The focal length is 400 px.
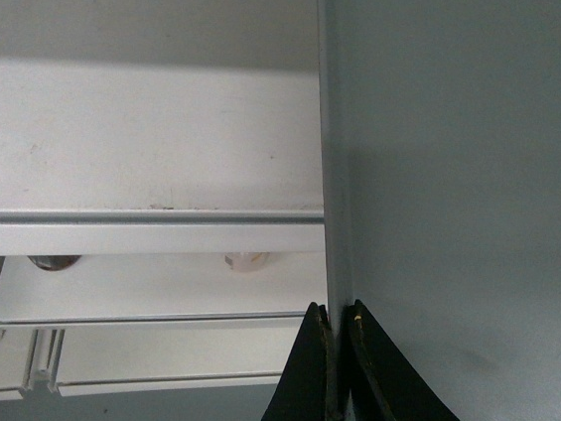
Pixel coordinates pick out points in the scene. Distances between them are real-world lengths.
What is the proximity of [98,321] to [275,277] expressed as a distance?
23.6cm

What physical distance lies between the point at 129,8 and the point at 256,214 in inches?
9.14

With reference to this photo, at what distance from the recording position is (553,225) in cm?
11.4

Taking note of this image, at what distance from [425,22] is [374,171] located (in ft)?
0.197

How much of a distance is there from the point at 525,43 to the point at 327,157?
0.080 metres

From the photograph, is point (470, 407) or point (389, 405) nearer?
point (389, 405)

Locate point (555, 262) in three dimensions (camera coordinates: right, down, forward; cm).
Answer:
(7.8, 1.5, 11.0)

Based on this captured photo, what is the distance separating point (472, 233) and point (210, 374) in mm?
698

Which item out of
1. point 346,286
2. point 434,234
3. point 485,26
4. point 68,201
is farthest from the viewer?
point 68,201

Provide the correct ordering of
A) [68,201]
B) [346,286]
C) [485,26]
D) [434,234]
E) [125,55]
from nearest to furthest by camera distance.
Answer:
[346,286], [434,234], [485,26], [68,201], [125,55]

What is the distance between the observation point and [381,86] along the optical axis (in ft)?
0.406

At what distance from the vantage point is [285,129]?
0.990ft

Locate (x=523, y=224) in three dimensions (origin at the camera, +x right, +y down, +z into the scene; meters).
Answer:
(0.071, 0.004, 0.113)

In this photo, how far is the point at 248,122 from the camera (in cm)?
30.3

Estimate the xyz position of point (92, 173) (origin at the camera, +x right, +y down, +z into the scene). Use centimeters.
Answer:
(-12.6, -2.5, 27.5)

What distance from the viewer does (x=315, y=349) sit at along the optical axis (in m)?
0.077

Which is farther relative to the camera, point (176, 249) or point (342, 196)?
point (176, 249)

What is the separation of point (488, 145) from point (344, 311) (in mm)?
72

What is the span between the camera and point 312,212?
270 millimetres

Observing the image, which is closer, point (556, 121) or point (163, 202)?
point (556, 121)

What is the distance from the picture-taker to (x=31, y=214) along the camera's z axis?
259 mm

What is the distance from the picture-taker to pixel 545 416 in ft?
0.319

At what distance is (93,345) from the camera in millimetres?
731
